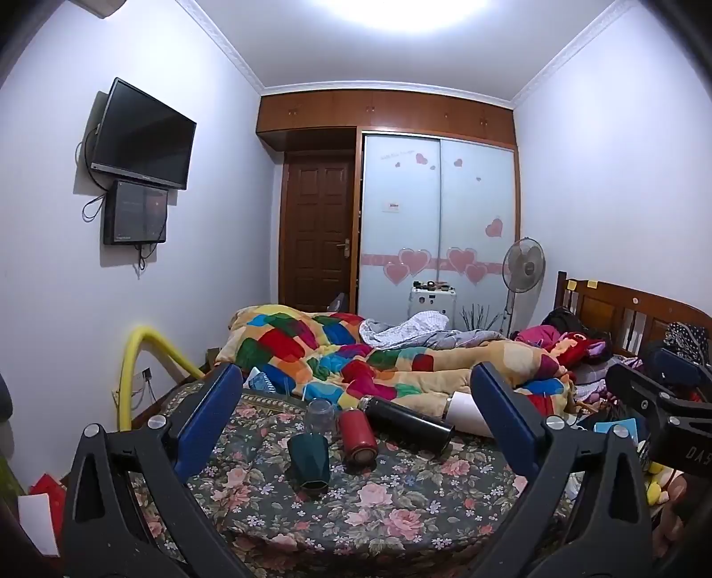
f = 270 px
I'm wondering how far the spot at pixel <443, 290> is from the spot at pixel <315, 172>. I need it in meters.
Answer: They're about 1.90 meters apart.
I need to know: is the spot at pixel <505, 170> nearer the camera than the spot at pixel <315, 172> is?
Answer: yes
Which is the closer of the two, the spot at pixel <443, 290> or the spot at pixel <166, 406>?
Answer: The spot at pixel <166, 406>.
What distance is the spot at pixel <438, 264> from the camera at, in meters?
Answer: Close to 2.30 meters.
